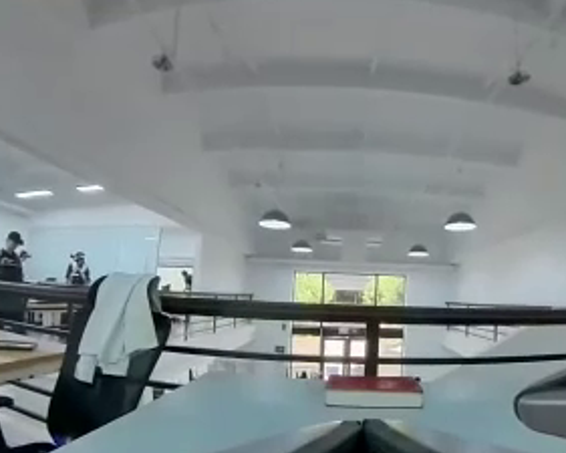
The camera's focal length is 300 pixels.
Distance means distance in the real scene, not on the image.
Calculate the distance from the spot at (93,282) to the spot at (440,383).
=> 1.49 metres
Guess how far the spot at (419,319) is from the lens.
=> 1.16 metres
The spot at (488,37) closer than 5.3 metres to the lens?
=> yep
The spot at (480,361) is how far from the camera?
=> 1.10 metres
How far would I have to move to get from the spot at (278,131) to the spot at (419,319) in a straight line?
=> 4.67 metres
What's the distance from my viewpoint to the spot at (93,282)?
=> 1.29 metres
